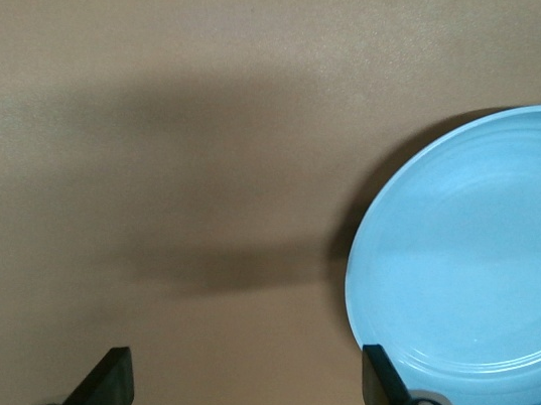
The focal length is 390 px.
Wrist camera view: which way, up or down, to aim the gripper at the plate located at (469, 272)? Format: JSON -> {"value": "up"}
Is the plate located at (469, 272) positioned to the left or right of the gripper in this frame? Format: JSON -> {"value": "right"}
